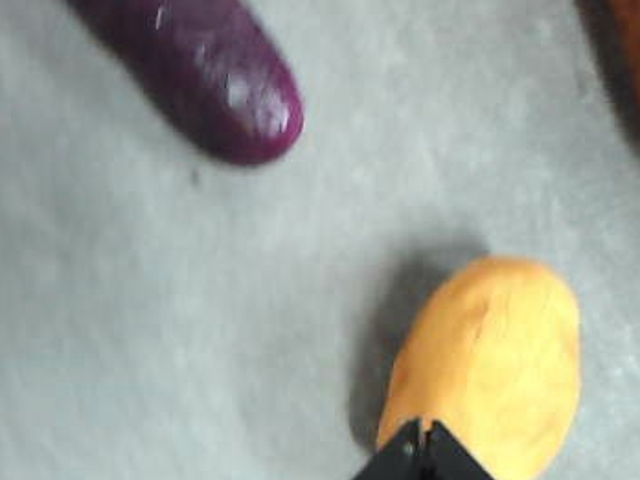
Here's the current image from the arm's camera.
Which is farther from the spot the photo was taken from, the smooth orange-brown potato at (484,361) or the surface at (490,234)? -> The surface at (490,234), by depth.
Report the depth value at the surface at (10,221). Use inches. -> 10.1 in, roughly.
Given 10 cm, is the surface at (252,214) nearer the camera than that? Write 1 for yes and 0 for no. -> 0
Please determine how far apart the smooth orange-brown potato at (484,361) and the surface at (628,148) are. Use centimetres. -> I get 17.7 cm.
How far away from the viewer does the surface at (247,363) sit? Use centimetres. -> It's 27.6 cm away.
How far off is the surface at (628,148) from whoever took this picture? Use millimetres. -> It's about 380 mm away.
